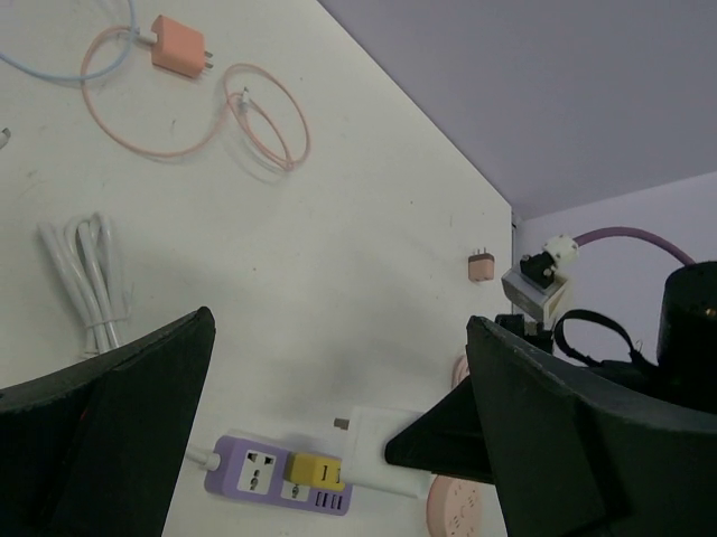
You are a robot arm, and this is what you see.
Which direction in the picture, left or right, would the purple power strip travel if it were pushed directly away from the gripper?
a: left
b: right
a

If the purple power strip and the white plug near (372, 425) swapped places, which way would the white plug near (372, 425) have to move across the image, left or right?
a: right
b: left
b

